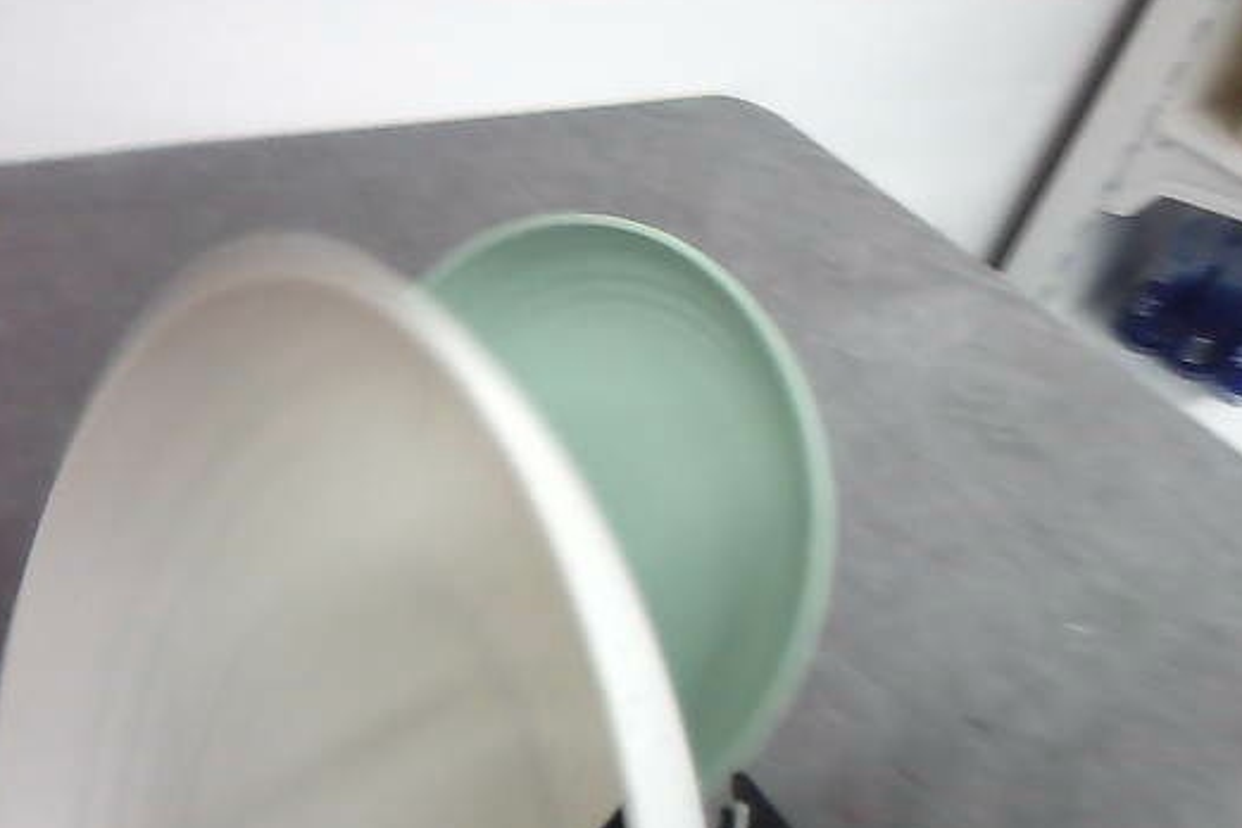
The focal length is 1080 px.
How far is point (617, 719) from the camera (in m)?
0.102
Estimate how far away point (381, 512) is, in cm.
16.7
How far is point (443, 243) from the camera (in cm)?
63.3
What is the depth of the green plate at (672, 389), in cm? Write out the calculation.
Actual size ≈ 16.4 cm
Edges: (552, 217), (803, 668)
Size in pixels = sqrt((803 - 552)^2 + (668 - 217)^2) = 516 px
Depth = focal length * actual size / size in pixels = 1080 * 16.4 / 516 = 34.3 cm
